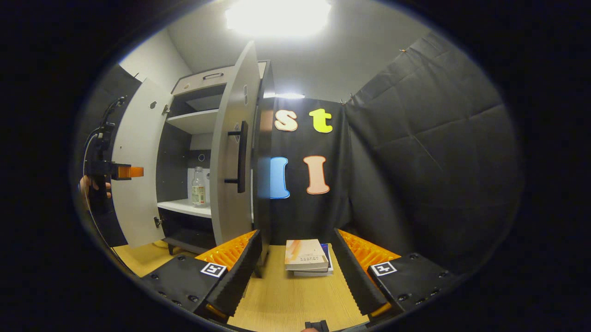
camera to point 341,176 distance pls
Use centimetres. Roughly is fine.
110 centimetres
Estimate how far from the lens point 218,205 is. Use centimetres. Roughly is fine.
21 centimetres
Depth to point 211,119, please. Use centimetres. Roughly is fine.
60 centimetres
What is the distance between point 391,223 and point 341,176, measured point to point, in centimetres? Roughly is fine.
57 centimetres
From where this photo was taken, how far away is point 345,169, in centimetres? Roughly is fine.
111 centimetres
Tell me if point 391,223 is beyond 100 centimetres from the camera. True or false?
false
